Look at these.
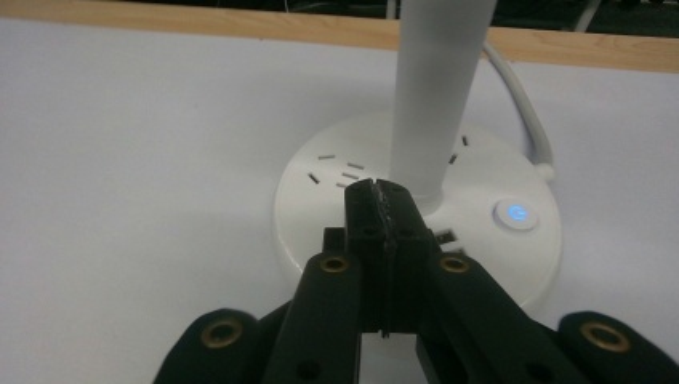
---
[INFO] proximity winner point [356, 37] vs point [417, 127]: point [417, 127]
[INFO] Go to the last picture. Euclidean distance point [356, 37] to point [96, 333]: 29.2 cm
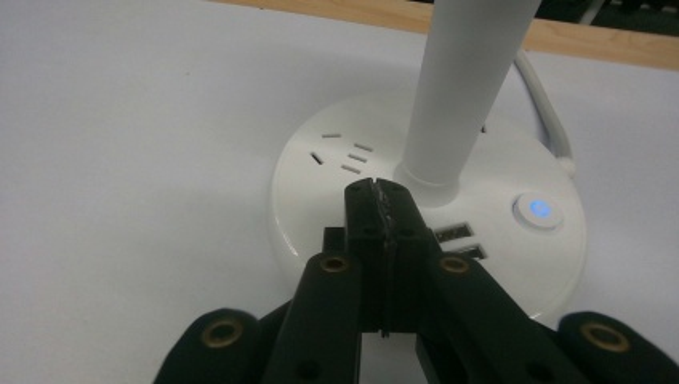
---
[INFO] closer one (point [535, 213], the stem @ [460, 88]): the stem @ [460, 88]
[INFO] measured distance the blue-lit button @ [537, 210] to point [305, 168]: 8.6 cm
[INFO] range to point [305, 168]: 13.5 cm
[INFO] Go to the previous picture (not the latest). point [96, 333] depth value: 14.2 cm
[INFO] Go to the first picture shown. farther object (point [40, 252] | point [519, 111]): point [519, 111]
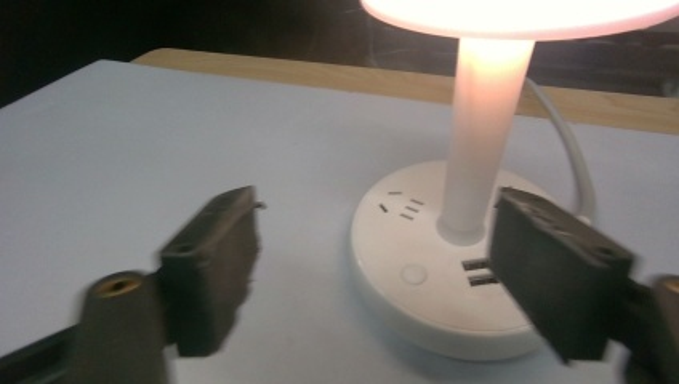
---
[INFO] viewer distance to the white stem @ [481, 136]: 13.3 cm
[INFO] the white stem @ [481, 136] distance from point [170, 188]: 23.8 cm
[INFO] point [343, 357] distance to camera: 17.0 cm
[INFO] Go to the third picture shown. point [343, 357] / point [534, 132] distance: 23.7 cm
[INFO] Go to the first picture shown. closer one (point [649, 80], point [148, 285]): point [148, 285]
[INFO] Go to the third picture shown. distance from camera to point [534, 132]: 28.6 cm
